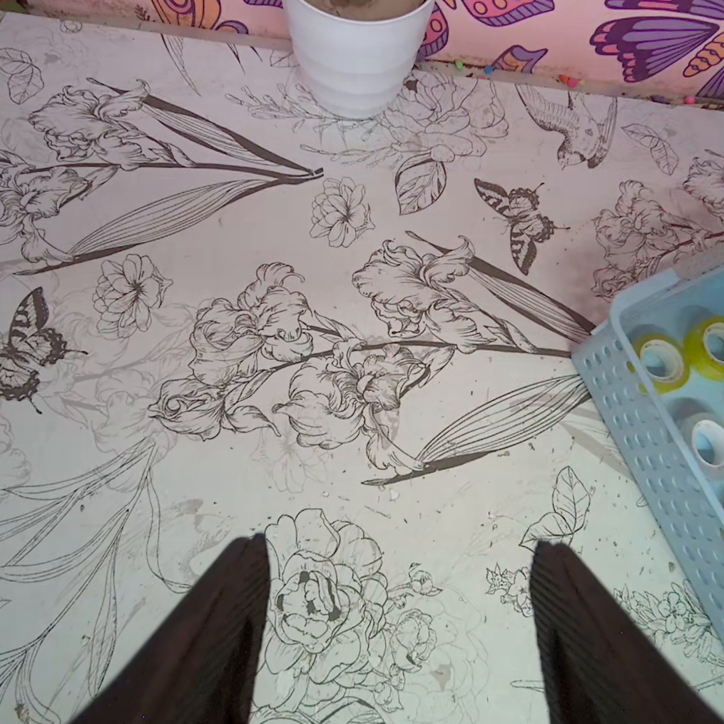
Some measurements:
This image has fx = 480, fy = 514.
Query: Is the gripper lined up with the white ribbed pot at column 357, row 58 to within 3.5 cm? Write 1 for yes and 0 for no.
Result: 0
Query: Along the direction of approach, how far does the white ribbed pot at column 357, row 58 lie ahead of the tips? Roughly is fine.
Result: 35 cm
